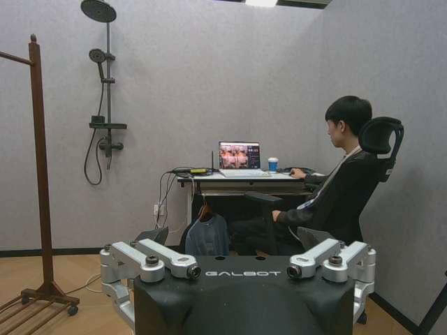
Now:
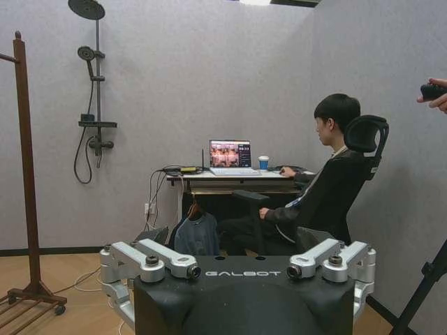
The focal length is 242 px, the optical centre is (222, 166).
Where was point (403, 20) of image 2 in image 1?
[417, 21]
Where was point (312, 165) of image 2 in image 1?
[322, 166]
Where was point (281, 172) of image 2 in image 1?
[290, 173]
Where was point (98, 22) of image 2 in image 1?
[108, 25]
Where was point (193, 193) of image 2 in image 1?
[203, 195]
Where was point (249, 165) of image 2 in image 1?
[259, 166]
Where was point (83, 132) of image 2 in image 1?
[93, 134]
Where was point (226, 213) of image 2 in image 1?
[236, 215]
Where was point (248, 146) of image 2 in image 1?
[258, 148]
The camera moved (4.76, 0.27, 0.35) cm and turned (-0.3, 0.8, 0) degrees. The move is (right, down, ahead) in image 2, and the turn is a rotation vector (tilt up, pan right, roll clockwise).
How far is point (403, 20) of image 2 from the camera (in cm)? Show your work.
In image 1: (417, 21)
Lens distortion: small
With the camera's turn undone = (417, 21) rotated by (0.3, -0.8, 0) degrees = (412, 21)
Disparity in x = 412 - 403 = 9 px, too small to triangulate
Estimated depth ~ 118.4 cm
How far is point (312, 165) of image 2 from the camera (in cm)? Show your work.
In image 1: (322, 166)
Lens distortion: small
With the camera's turn undone = (322, 166) rotated by (0.3, -0.8, 0) degrees = (318, 165)
Disparity in x = 318 - 312 = 6 px, too small to triangulate
Estimated depth ~ 205.5 cm
